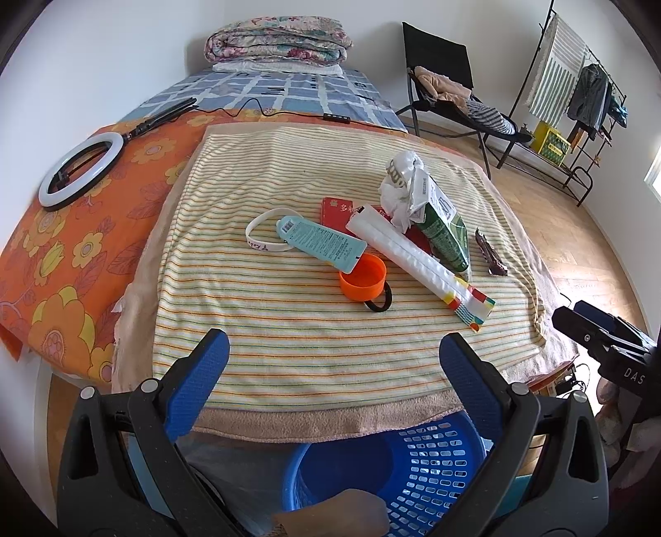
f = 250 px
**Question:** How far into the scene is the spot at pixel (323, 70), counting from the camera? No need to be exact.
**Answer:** 106 centimeters

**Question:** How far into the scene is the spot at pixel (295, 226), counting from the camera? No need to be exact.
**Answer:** 28 centimeters

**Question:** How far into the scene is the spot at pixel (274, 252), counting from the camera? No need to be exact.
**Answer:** 28 centimeters

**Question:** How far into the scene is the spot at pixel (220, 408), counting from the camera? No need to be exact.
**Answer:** 17 centimeters

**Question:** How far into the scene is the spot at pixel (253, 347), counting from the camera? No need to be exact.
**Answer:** 21 centimeters

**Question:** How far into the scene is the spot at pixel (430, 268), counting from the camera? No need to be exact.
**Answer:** 27 centimeters

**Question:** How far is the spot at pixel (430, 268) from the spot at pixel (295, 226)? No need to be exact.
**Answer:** 16 centimeters

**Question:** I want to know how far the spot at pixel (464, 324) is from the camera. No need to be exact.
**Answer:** 26 centimeters

